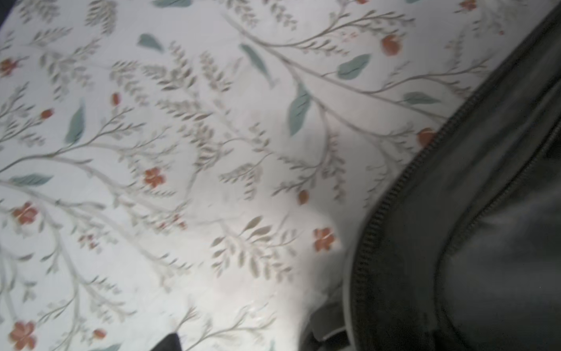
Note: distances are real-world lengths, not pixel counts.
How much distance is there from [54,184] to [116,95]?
0.240 ft

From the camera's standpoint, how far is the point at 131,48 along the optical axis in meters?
0.221

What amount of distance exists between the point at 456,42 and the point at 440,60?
20mm

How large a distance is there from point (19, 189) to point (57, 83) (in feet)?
0.252

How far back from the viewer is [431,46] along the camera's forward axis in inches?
8.14

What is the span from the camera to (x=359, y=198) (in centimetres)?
18.8

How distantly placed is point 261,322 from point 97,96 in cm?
19.5

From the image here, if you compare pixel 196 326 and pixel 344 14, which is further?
pixel 344 14

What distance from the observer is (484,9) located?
0.210 m

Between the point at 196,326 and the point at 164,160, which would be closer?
the point at 196,326

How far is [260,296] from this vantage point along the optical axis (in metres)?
0.179

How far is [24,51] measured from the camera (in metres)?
0.225

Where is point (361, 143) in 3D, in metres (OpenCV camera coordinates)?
(0.061, -0.021, 0.195)

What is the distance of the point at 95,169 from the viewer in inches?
8.02

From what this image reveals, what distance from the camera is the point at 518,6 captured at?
209 mm

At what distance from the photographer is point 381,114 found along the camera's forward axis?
0.199 meters

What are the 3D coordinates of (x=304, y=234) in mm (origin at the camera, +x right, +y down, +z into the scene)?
(18, 39, 185)

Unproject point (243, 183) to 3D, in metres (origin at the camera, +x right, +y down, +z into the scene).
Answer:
(-0.025, 0.006, 0.195)

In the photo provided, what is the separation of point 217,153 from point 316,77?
0.302ft

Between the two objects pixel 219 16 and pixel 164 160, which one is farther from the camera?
pixel 219 16

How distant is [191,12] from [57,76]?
0.358 ft
